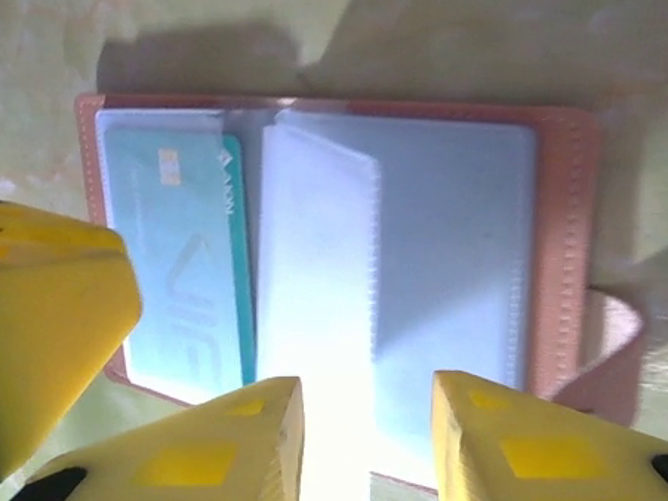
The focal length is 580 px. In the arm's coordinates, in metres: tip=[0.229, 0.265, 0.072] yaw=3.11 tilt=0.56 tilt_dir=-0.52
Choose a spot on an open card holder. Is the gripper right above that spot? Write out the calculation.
Open card holder: pixel (563, 249)
Where the gripper would land: (465, 297)
Offset right in the picture: about 0.020 m
Offset up in the picture: about 0.011 m
Picture right, in the arm's axes = (cos(yaw), sin(yaw)) = (cos(3.11), sin(3.11)) = (-1.000, 0.032)
Picture up, in the arm's axes = (-sin(yaw), cos(yaw)) = (-0.032, -1.000)
Move = offset right * picture right + offset up * picture up = 0.020 * (-1.000, 0.032) + 0.011 * (-0.032, -1.000) = (-0.020, -0.010) m
Goal = tip + move = (0.229, 0.265) + (-0.020, -0.010) = (0.209, 0.255) m
Length of the move = sqrt((-0.020)^2 + (-0.010)^2) = 0.022 m
Lined up (within 0.02 m)? 0.022 >= 0.02, so no
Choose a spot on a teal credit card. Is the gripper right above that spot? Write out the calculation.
Teal credit card: pixel (182, 264)
Where the gripper would land: (465, 297)
Offset right in the picture: about -0.088 m
Offset up in the picture: about -0.004 m
Picture right, in the arm's axes = (cos(yaw), sin(yaw)) = (cos(3.11), sin(3.11)) = (-1.000, 0.032)
Picture up, in the arm's axes = (-sin(yaw), cos(yaw)) = (-0.032, -1.000)
Move = offset right * picture right + offset up * picture up = -0.088 * (-1.000, 0.032) + (-0.004) * (-0.032, -1.000) = (0.088, 0.001) m
Goal = tip + move = (0.229, 0.265) + (0.088, 0.001) = (0.317, 0.266) m
Length of the move = sqrt(0.088^2 + 0.001^2) = 0.088 m
Lined up (within 0.02 m)? 0.088 >= 0.02, so no
